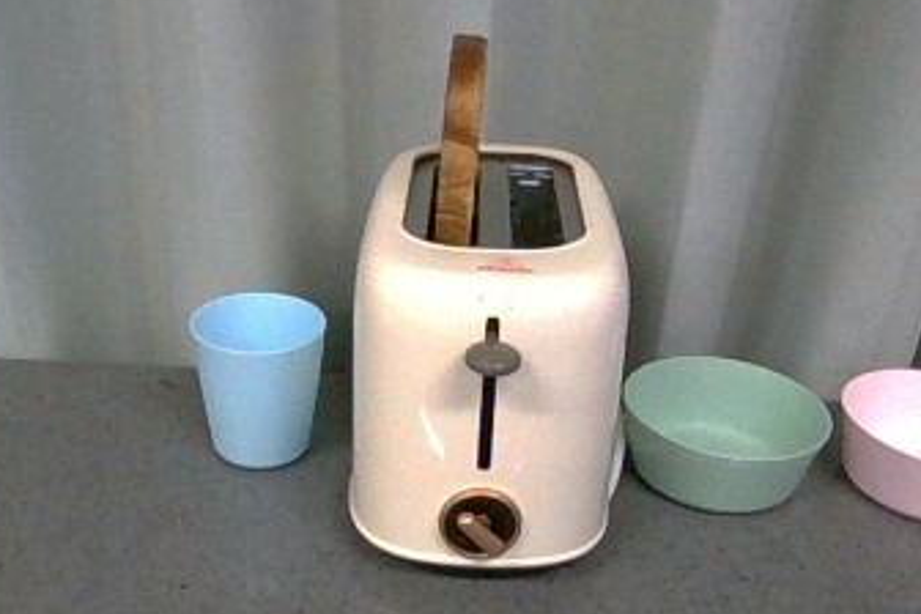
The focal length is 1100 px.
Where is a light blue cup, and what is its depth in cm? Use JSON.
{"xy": [256, 371], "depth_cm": 60.2}
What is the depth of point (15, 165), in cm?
68.5
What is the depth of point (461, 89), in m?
0.530
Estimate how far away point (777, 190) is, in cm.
67.7
